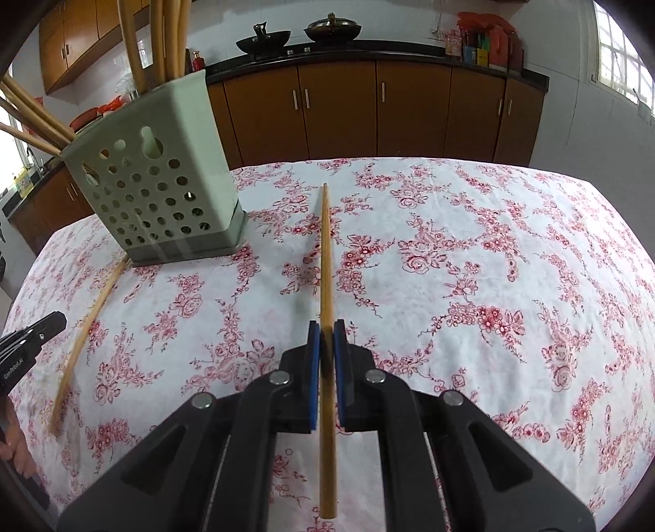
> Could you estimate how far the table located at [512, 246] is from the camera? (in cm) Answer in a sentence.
The table located at [512, 246] has a depth from the camera of 17.8 centimetres.
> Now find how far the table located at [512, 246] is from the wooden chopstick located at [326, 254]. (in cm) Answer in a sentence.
The 3D distance between the wooden chopstick located at [326, 254] and the table located at [512, 246] comes to 16.5 centimetres.
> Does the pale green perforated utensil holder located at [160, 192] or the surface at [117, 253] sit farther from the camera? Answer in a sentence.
Between the pale green perforated utensil holder located at [160, 192] and the surface at [117, 253], the one lying at greater depth is the surface at [117, 253].
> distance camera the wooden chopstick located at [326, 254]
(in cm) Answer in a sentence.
The wooden chopstick located at [326, 254] appears at a camera distance of 16.4 centimetres.
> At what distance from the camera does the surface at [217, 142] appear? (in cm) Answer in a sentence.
Measured from the camera, the surface at [217, 142] is 16.0 centimetres away.
